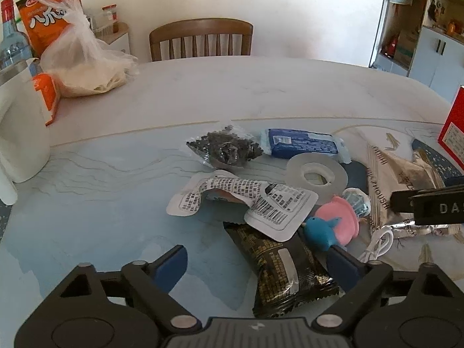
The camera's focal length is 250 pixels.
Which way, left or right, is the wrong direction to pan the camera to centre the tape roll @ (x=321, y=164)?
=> left
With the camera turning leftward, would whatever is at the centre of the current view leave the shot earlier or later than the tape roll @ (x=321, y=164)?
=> later
